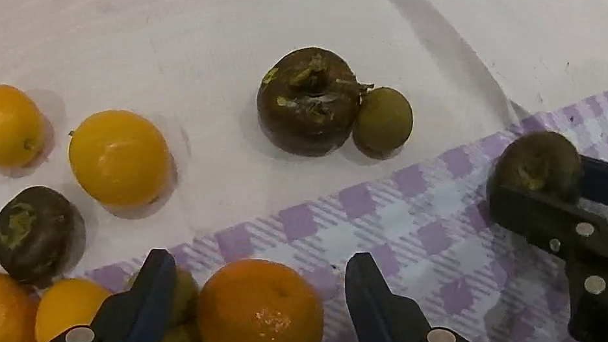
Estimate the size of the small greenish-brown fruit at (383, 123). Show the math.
Physical size ~ 2.9 cm
Endpoints: (373, 156), (395, 90)
Apparent size = sqrt((395 - 373)**2 + (156 - 90)**2) = 70 px
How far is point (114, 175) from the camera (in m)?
0.13
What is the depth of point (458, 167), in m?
0.16
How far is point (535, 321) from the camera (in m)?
0.13
